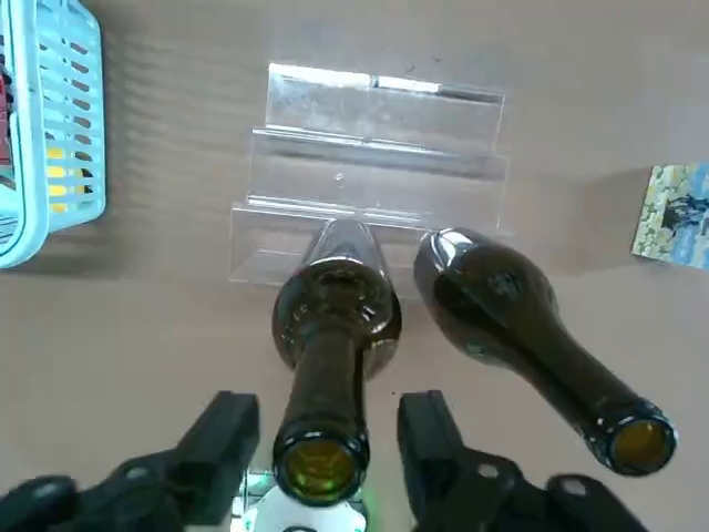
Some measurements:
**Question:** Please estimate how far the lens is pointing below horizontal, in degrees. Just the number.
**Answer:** 79

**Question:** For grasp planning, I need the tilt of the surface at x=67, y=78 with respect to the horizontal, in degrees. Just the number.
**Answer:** 82

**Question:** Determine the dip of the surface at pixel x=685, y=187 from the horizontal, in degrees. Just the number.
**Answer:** 83

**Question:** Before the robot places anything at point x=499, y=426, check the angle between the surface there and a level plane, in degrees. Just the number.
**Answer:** 0

